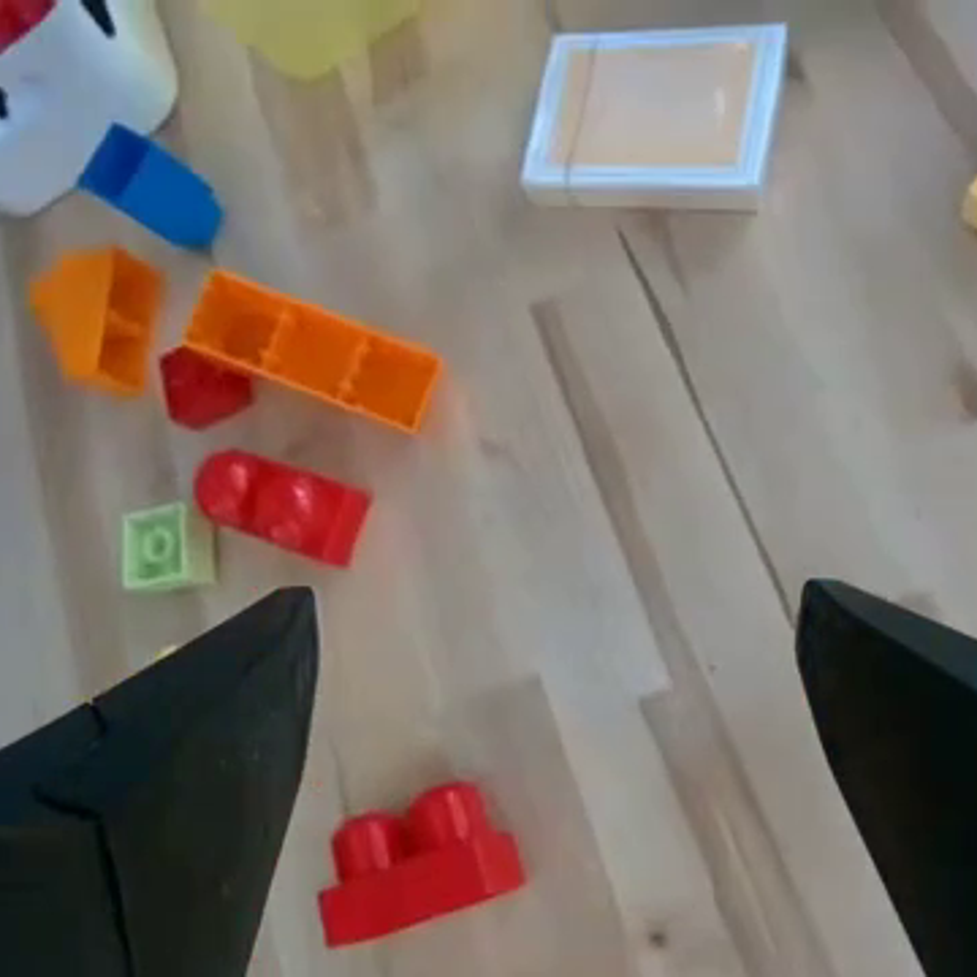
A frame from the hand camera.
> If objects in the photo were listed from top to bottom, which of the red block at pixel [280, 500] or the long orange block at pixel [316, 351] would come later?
the red block
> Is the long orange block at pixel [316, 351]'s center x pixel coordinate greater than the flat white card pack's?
no
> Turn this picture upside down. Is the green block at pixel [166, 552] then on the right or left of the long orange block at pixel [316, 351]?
right
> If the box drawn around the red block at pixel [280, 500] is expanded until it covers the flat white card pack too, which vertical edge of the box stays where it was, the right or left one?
left
